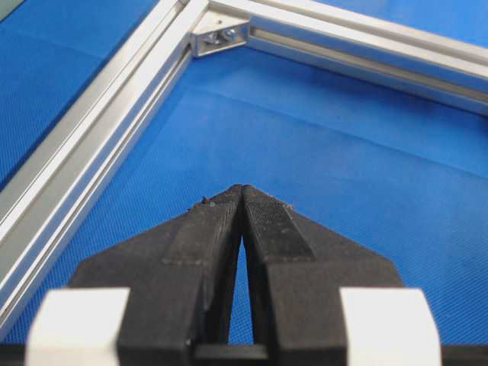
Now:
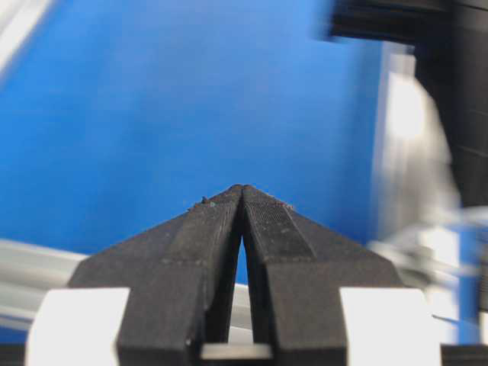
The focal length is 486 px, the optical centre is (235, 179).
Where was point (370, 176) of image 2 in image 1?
out of view
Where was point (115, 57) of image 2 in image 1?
hidden
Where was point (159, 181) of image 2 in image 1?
out of view
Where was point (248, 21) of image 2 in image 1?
[378, 203]
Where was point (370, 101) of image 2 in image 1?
out of view
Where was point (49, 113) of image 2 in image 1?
hidden
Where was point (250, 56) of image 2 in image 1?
hidden
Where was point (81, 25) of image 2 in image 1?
[164, 182]
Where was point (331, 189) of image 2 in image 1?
out of view
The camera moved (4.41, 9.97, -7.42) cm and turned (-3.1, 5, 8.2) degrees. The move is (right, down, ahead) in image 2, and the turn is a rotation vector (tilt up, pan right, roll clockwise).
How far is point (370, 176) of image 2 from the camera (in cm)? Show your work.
Same point in image 1: out of view, so can't triangulate
Depth ≈ 27.3 cm
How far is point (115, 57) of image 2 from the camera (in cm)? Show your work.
Same point in image 1: hidden, so can't triangulate
Depth ≈ 31.6 cm
